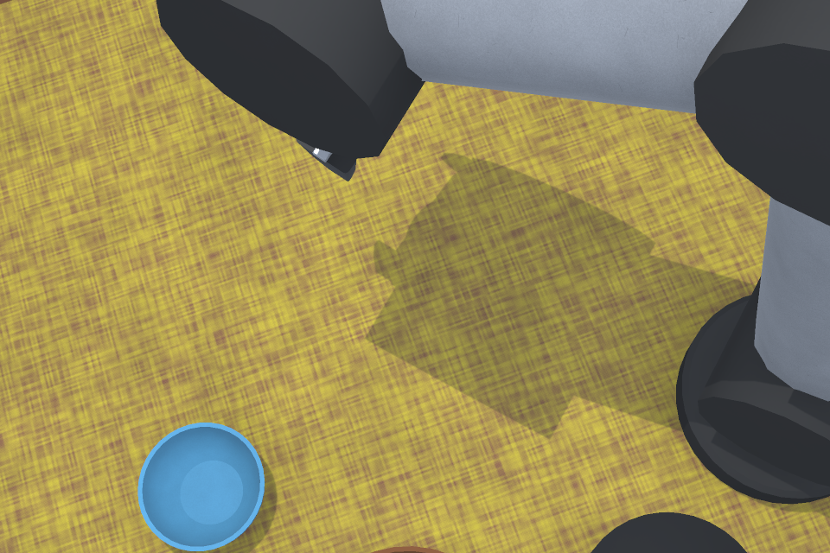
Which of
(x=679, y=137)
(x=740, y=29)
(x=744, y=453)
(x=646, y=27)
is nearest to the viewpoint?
(x=740, y=29)

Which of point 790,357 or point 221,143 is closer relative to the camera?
point 790,357

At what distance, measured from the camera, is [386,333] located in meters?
0.825

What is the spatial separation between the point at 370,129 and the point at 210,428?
382 mm

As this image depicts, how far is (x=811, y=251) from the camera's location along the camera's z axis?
1.568ft

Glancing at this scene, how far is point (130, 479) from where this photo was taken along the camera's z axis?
804mm

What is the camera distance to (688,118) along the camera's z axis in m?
0.862

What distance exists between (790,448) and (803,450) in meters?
0.011

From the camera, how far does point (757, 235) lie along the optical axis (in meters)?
0.830

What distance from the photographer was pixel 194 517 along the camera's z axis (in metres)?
0.788

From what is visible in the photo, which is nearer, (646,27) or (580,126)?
(646,27)

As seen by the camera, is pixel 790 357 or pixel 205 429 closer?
pixel 790 357

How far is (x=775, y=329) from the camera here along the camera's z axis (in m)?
0.583

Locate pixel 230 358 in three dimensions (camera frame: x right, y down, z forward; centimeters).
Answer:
(-13.2, 5.8, 82.7)

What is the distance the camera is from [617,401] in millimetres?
798

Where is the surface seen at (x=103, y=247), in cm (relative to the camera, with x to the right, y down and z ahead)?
(-23.1, -2.1, 86.0)

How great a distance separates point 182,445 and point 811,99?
548mm

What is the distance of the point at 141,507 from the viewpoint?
76.3 centimetres

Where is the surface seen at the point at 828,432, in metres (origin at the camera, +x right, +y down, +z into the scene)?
(0.221, 0.083, 0.618)

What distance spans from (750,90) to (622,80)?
0.054 meters

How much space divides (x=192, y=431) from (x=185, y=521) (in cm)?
6.1

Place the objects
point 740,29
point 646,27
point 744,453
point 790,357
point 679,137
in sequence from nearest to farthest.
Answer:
point 740,29, point 646,27, point 790,357, point 744,453, point 679,137

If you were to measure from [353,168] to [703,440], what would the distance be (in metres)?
0.294
